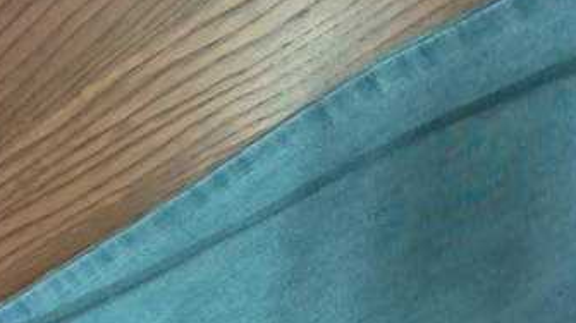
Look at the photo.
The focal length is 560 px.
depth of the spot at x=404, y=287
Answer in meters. Roughly 0.27 m.
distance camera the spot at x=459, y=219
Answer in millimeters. Roughly 259 mm.
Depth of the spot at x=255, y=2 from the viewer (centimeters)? Roughly 26 cm.
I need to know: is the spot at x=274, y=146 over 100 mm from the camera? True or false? True.
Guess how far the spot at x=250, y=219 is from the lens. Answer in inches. Roughly 11 in.
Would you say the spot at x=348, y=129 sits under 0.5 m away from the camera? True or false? True.
